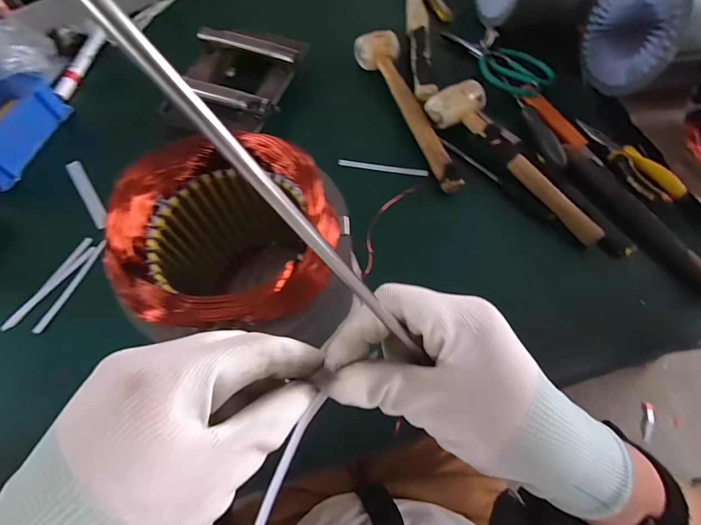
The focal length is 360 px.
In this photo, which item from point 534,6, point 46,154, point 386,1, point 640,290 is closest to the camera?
point 640,290

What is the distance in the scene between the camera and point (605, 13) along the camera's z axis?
0.49 m

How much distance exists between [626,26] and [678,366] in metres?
1.27

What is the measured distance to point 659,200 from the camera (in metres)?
0.42

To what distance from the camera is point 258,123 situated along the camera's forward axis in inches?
17.57

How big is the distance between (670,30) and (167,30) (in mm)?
707

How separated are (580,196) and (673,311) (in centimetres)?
16.5

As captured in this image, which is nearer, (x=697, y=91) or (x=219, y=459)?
(x=219, y=459)

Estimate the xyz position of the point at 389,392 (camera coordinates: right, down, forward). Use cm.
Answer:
(1.9, 6.2, 17.4)

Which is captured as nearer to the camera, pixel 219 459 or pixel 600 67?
pixel 219 459

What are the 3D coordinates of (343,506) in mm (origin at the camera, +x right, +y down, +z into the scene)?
(-7, 278, 423)

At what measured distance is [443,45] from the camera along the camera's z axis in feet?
1.92

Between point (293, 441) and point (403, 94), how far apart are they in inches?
17.47

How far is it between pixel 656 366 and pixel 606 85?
1.18m

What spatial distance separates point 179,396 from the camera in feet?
0.46

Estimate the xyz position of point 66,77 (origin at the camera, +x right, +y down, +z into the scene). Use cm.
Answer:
(-38.9, -25.6, 50.5)

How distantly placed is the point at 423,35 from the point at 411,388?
52.6 cm

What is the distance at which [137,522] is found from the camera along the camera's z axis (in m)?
0.13

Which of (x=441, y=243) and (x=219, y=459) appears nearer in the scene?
(x=219, y=459)

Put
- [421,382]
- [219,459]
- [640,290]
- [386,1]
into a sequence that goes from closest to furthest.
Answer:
[219,459] → [421,382] → [640,290] → [386,1]

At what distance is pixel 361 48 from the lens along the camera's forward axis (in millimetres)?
499

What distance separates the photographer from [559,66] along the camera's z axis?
1.831ft

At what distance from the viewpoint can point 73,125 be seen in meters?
0.51
